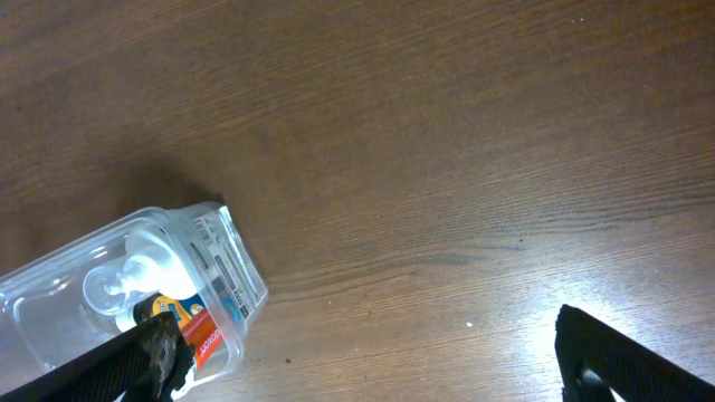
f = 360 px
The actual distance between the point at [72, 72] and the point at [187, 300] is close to 238 mm.
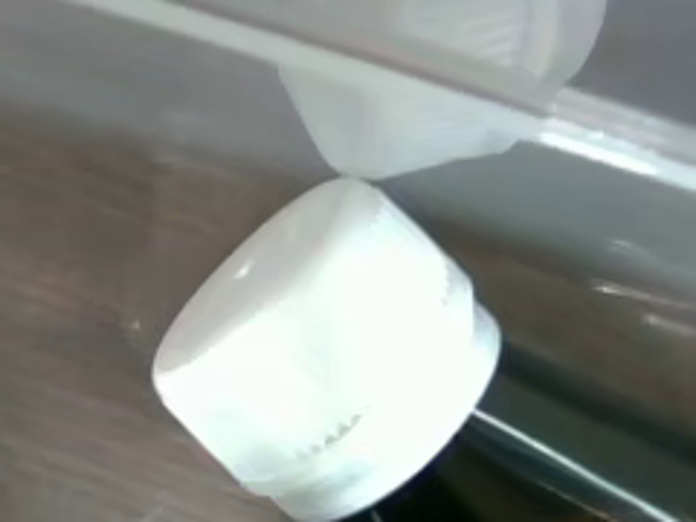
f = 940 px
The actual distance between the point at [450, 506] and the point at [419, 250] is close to 27 mm.
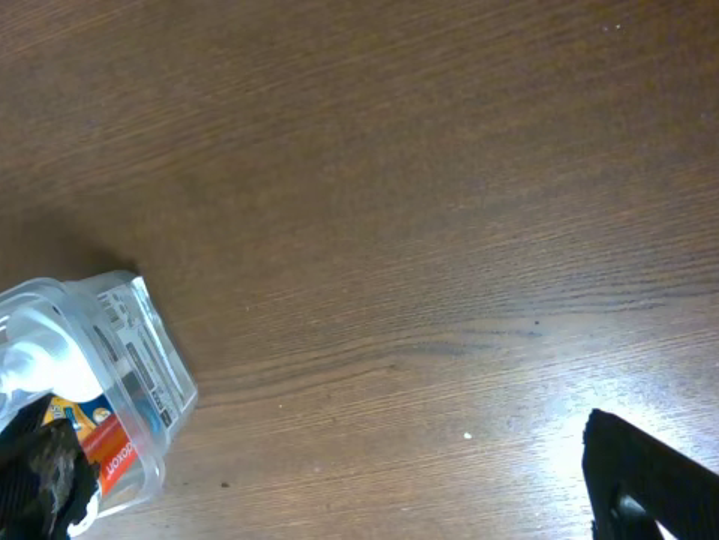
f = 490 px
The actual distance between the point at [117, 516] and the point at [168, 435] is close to 156 mm.
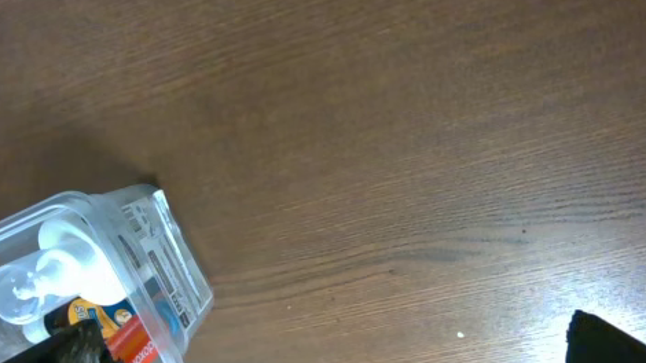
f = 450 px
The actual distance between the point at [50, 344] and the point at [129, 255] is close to 194 mm.
